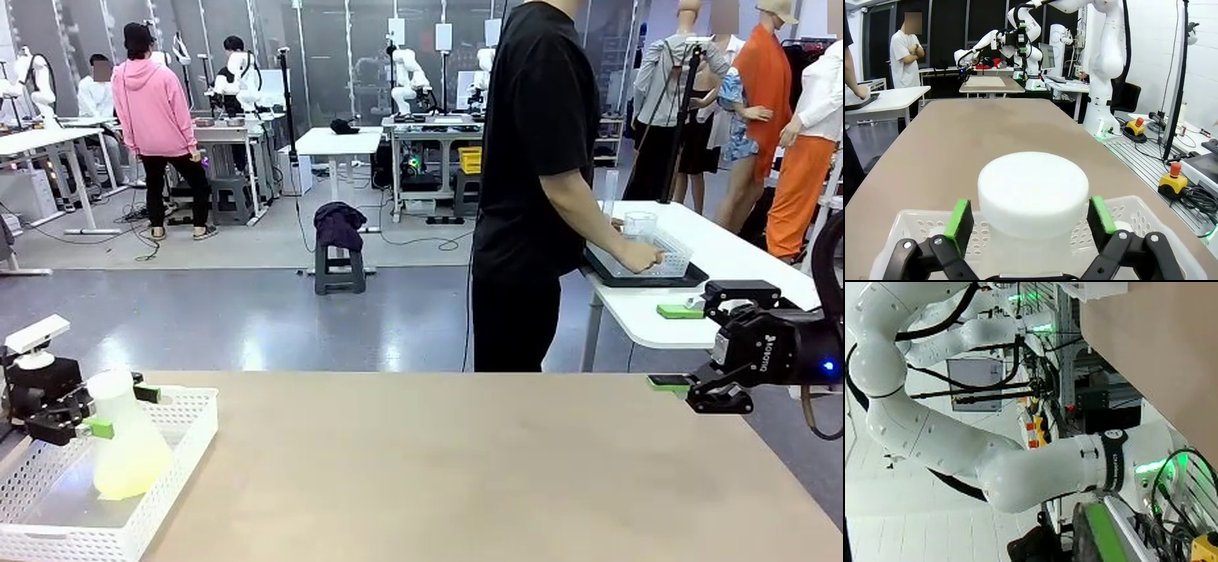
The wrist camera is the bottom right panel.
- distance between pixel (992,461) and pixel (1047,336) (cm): 131.9
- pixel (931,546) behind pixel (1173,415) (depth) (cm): 268.0
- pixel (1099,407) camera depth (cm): 221.5
